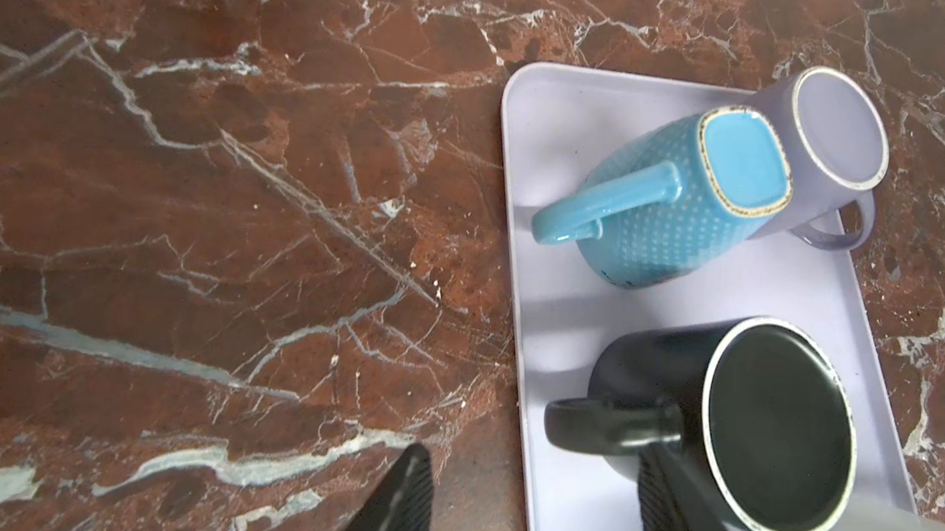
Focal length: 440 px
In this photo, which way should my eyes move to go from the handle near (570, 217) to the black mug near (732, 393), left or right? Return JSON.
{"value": "right"}
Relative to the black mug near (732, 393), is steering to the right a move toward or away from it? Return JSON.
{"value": "toward"}
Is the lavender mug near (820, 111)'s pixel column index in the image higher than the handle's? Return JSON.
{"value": "yes"}
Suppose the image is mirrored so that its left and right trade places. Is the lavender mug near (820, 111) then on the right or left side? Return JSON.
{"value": "left"}
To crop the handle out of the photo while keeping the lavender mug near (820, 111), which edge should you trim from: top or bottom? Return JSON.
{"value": "bottom"}
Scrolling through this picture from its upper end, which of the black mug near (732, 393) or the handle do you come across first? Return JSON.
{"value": "the handle"}
